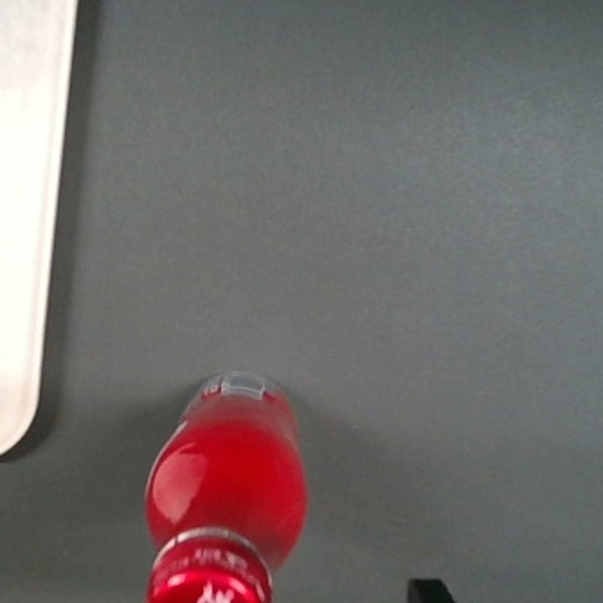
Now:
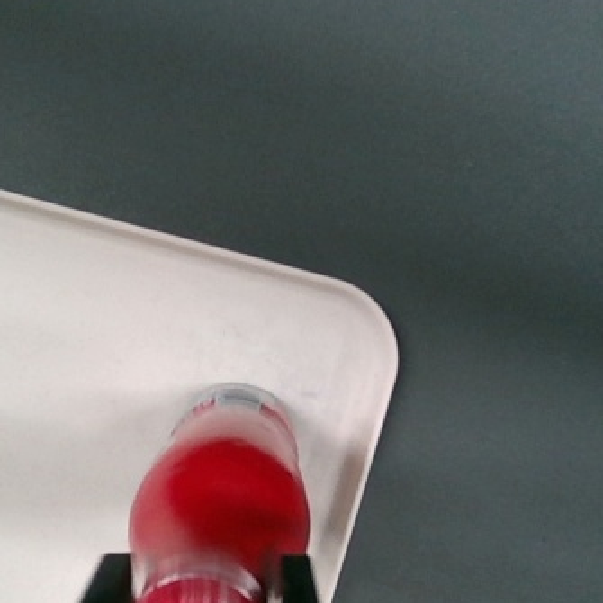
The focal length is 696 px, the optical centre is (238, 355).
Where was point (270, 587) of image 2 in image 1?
on the gripper
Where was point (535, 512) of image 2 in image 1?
[255, 77]
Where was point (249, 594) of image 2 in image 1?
moved
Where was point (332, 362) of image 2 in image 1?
out of view
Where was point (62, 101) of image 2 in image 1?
out of view
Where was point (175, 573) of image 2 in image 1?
moved
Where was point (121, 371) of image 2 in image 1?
out of view
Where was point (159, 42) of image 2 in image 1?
out of view
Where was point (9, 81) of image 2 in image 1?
out of view
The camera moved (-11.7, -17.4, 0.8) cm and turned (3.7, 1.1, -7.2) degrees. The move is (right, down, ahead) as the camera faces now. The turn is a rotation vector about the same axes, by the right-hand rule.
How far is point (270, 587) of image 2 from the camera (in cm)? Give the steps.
In image 1: it moves with the camera, so can't triangulate
Depth ≈ 14.4 cm
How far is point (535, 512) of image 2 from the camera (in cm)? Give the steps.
In image 1: (255, 77)
Lens distortion: small
Without the rotation = (255, 77) rotated by (-3.7, -1.1, 7.2) degrees = (273, 131)
Parallax in y = 131 - 512 = -381 px
Pixels from centre = 131 - 355 = -224 px
Depth = (focal length * move down - pixels from centre * move ahead) / parallax = (696 * (-17.4) - (-224) * 0.8) / (-381) = (-12110.4 - (-179.2)) / (-381) = -11931.2 / (-381) = 31.3 cm
